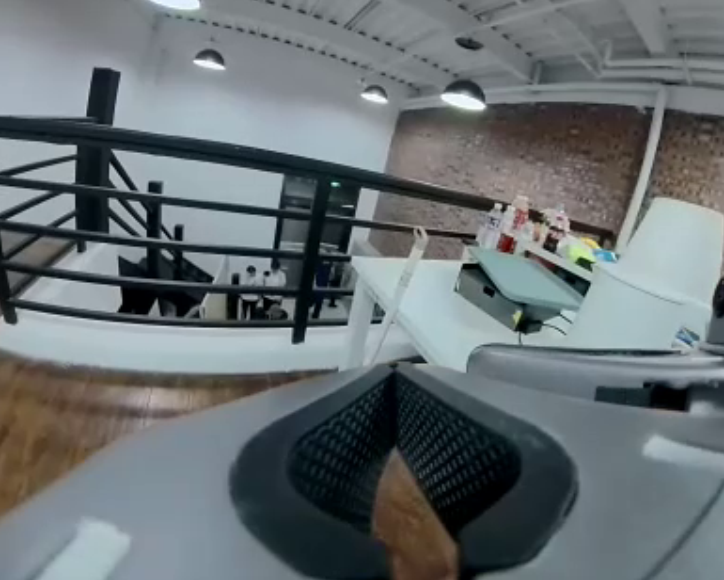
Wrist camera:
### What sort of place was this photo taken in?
An indoor upper level overlooking a lower floor

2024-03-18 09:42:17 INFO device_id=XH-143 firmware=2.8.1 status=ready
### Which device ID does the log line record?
The log line records the device ID XH-143.

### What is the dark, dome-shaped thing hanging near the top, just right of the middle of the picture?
It is a pendant lamp that is switched on.

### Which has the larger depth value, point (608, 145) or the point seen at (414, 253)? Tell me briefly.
point (608, 145)

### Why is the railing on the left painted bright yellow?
It isn't yellow; it's black.

